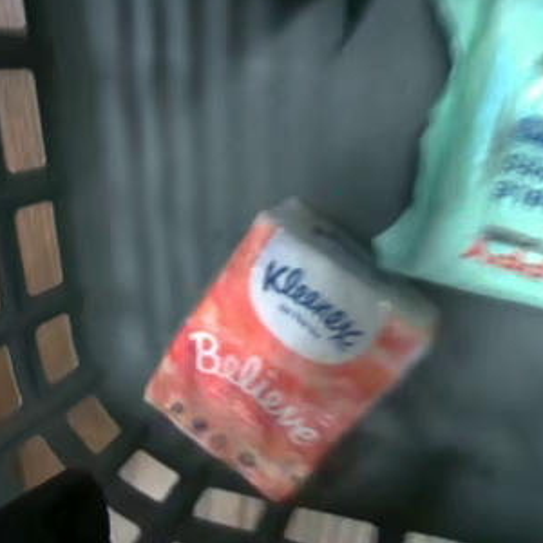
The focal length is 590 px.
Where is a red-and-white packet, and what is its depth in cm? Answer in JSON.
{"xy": [303, 335], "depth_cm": 15.9}
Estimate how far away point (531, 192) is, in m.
0.141
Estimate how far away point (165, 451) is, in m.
0.207
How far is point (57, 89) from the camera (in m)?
0.166
